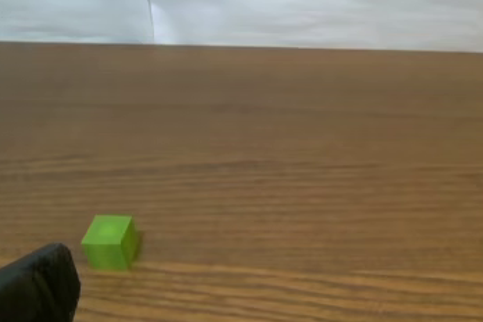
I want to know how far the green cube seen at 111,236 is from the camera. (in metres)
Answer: 0.298 m.
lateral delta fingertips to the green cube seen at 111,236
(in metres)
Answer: 0.125 m left.
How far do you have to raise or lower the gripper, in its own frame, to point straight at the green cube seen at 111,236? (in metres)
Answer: 0.128 m down.
